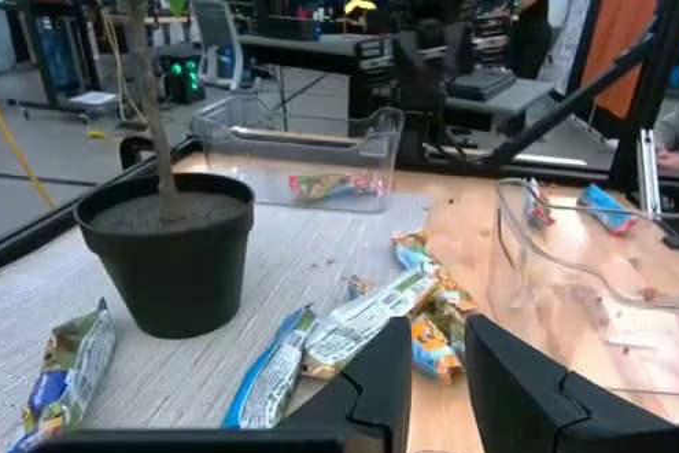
Ignoring left-right and up-down, how far ahead of the fingers along the tool axis is the plant pot at column 168, row 261? No need to be exact. Don't use digits.
seven inches

how much to nudge the hand left or right for the plant pot at column 168, row 261
No need to be exact. Don't use digits.
six inches to the left

